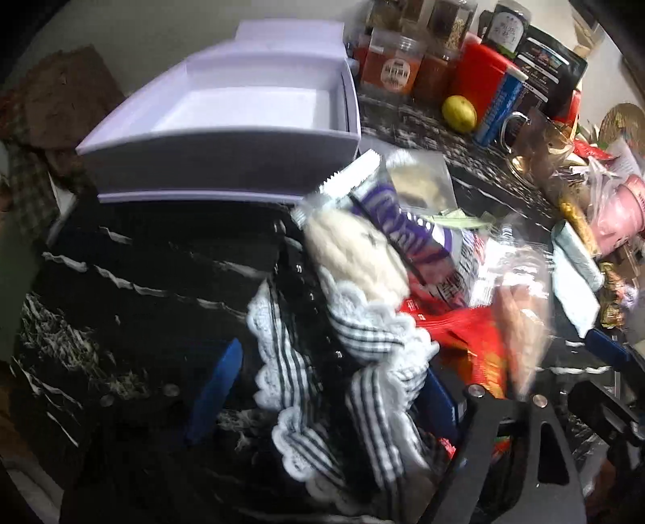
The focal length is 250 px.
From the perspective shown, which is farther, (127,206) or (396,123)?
(396,123)

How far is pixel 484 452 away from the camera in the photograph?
43mm

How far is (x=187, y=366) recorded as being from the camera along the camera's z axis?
0.11 metres

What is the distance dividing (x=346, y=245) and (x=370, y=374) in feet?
0.14

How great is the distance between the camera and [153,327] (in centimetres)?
11.5

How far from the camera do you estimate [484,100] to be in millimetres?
238

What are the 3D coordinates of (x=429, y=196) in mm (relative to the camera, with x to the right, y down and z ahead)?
(87, -62, 179)

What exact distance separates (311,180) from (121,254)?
0.474 feet

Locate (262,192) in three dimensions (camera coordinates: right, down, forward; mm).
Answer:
(-42, -57, 164)

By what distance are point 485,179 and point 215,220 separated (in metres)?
0.29

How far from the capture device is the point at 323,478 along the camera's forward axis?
0.07 metres

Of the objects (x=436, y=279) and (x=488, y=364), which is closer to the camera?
(x=488, y=364)

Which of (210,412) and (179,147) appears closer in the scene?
(210,412)

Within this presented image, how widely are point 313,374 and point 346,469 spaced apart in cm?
4.4

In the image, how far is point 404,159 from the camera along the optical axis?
163mm

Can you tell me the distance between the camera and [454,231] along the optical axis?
0.372 ft

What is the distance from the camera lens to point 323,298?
88 millimetres

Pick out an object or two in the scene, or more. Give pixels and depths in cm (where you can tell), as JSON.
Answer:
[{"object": "open white cardboard box", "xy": [226, 133], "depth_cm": 11.9}, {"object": "black-and-white gingham dress", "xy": [343, 387]}, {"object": "black marble-patterned table", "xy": [133, 290], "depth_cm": 12.2}, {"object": "glossy purple snack wrapper", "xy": [407, 238], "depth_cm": 11.1}, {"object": "small plush doll", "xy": [355, 258], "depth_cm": 8.5}]
